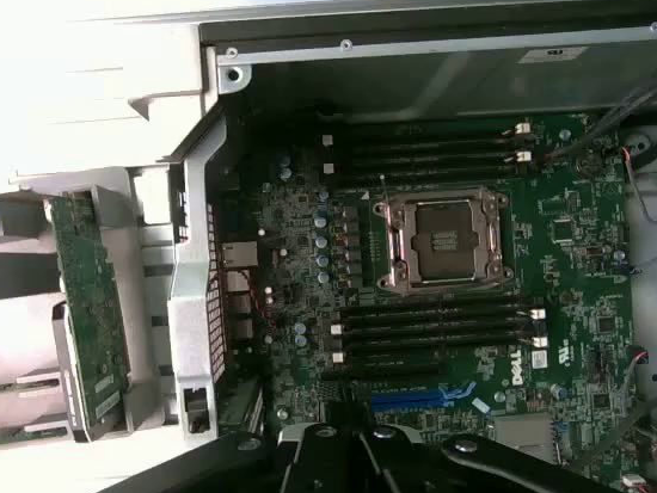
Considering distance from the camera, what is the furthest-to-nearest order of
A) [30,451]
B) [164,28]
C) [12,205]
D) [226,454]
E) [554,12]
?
[30,451] → [12,205] → [554,12] → [164,28] → [226,454]

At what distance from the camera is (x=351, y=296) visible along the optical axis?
1.157 ft

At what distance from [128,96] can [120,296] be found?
0.646 ft

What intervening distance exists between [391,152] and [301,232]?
3.53 inches

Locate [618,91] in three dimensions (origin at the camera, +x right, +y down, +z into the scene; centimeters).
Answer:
(19.7, -10.5, 32.5)

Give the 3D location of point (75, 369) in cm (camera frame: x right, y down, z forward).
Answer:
(-15.6, 7.6, 28.3)

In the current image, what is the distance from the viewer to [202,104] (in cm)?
20.4

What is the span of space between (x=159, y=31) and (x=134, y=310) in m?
0.226

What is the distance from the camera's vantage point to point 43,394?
334 millimetres

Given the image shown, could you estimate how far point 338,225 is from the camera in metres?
0.352

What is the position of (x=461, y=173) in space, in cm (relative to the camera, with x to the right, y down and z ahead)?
(10.0, -5.5, 35.7)

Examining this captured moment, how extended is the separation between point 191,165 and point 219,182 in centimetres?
6.8

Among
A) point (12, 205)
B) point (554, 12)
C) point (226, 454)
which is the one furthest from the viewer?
point (12, 205)

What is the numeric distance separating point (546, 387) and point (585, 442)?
0.052 m

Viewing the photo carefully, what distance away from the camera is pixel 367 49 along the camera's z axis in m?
0.207

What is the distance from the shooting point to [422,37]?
215mm

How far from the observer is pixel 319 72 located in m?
0.236

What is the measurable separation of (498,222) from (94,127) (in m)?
0.321

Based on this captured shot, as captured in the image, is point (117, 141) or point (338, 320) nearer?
point (338, 320)

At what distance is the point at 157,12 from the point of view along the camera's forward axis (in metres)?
0.199

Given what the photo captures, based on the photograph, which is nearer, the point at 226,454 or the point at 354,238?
the point at 226,454

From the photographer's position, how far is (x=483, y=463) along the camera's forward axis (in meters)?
0.094

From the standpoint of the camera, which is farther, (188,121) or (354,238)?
(354,238)
